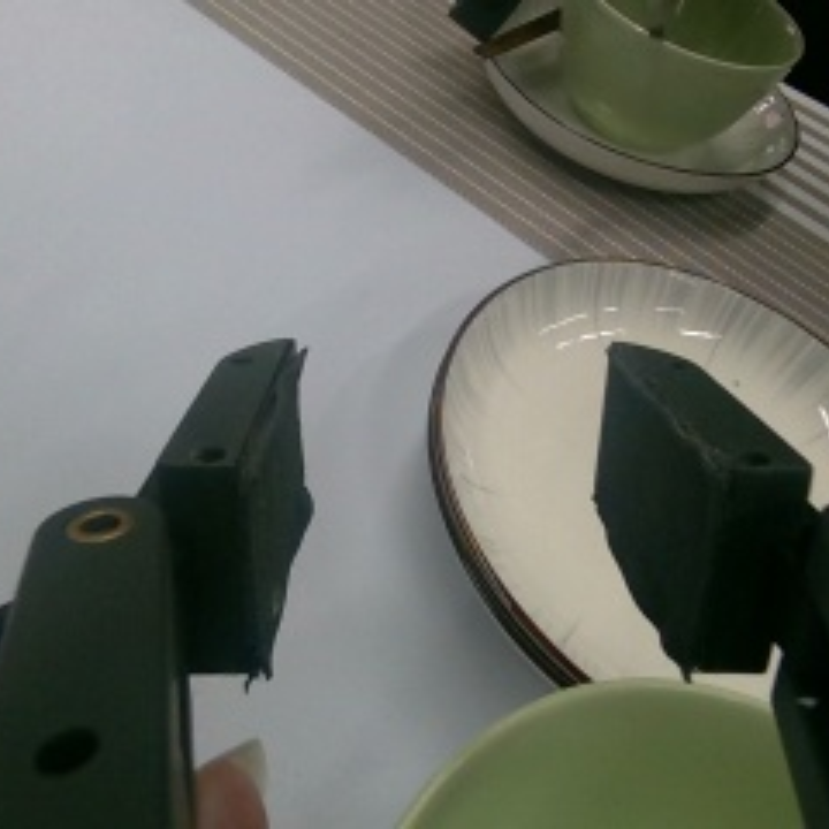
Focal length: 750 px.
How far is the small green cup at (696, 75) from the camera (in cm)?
34.4
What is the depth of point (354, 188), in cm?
33.4
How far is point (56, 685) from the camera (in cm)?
5.5
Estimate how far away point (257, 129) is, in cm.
34.3
